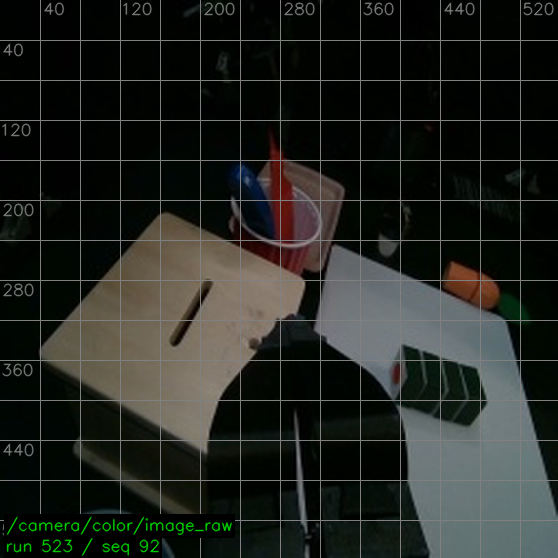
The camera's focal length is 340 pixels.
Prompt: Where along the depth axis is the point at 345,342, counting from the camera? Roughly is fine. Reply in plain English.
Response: Depth: 39 centimetres.

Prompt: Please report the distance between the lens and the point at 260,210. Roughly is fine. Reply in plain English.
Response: About 29 centimetres.

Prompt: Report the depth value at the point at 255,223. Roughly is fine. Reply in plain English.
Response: I'd estimate 30 centimetres.

